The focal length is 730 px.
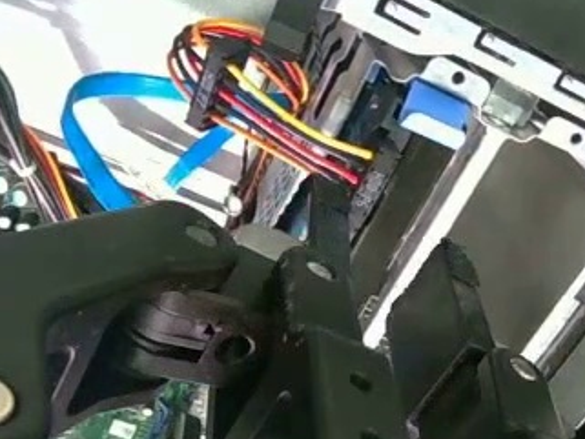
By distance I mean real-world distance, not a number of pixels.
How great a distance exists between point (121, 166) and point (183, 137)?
0.033 metres

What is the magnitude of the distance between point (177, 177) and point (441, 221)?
122 millimetres

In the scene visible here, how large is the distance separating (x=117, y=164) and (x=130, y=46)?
0.182 ft

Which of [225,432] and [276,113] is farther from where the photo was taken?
[276,113]

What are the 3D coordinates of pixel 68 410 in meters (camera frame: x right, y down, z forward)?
(-0.029, 0.025, 0.092)

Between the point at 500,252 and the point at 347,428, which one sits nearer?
the point at 347,428

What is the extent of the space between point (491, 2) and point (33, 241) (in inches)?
4.37

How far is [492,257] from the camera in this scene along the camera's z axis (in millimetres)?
290

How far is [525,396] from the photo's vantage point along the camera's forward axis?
11.1cm

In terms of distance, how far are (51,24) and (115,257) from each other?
0.858ft

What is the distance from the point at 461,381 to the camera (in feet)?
0.390

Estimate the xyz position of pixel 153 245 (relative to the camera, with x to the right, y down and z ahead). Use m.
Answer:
(-0.020, 0.004, 0.104)

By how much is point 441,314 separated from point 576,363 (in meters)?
0.085

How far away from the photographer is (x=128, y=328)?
10.1 cm

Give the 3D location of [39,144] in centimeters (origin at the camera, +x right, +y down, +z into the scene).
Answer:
(-9.5, -2.8, 28.1)

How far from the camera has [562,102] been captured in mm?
172

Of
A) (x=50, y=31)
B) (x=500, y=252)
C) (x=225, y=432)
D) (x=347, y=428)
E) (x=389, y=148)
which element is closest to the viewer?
(x=347, y=428)

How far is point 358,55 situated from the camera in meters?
0.200

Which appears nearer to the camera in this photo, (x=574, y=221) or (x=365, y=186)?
(x=365, y=186)

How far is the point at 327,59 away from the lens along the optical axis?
0.812 ft

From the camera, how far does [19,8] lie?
0.325 meters

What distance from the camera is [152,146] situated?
35.4 centimetres

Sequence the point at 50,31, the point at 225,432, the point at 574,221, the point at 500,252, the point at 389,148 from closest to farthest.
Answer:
the point at 225,432 → the point at 389,148 → the point at 574,221 → the point at 500,252 → the point at 50,31
